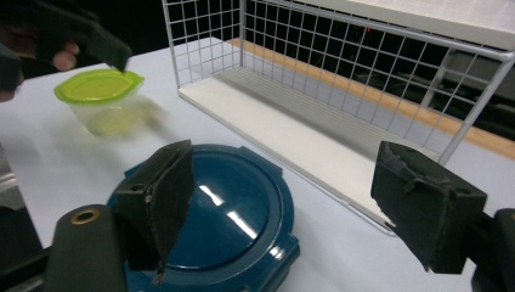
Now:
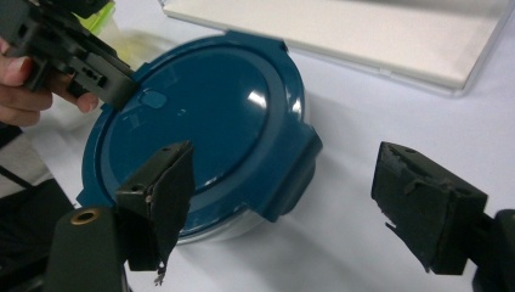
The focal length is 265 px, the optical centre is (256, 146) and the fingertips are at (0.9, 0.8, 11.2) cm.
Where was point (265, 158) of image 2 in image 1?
[258, 261]
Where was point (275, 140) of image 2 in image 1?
[268, 247]
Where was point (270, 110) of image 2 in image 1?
[266, 220]
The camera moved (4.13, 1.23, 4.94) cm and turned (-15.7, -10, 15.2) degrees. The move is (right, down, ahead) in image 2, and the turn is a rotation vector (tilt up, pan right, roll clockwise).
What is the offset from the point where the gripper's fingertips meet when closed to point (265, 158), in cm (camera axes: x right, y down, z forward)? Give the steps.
In image 1: (258, 261)
Lens distortion: small
Without the rotation = (258, 261) rotated by (15.7, 10, -15.2) degrees = (322, 174)
Parallax in x = 322 - 265 = 57 px
Pixels from centre = 322 - 256 = 66 px
Depth = (focal length × move right - pixels from centre × move ahead) / parallax = (265 × 4.13 - 66 × 4.94) / 57 = (1094.45 - 326.04) / 57 = 768.41 / 57 = 13.5 cm
Right of the camera = (x - centre x) × depth / focal length = (265 - 256) × 13.5 / 265 = 0.5 cm
Down from the camera = (y - centre y) × depth / focal length = (158 - 146) × 13.5 / 265 = 0.6 cm
Offset = (right, down, depth) - fingertips = (0.5, 0.6, 13.5) - (0.9, 0.8, 11.2) = (-0.4, -0.2, 2.3) cm
Would closing now pinch that exact spot? no
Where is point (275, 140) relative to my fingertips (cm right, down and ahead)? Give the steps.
In image 1: (268, 247)
Lens distortion: small
Without the rotation = (268, 247) rotated by (15.7, 10, -15.2) degrees = (329, 160)
Parallax in x = 329 - 275 = 54 px
Pixels from centre = 329 - 256 = 73 px
Depth = (focal length × move right - pixels from centre × move ahead) / parallax = (265 × 4.13 - 73 × 4.94) / 54 = (1094.45 - 360.62) / 54 = 733.83 / 54 = 13.6 cm
Right of the camera = (x - centre x) × depth / focal length = (275 - 256) × 13.6 / 265 = 1.0 cm
Down from the camera = (y - centre y) × depth / focal length = (140 - 146) × 13.6 / 265 = -0.3 cm
Offset = (right, down, depth) - fingertips = (1.0, -0.3, 13.6) - (0.9, 0.8, 11.2) = (0.1, -1.1, 2.4) cm
Would closing now pinch that exact spot? no
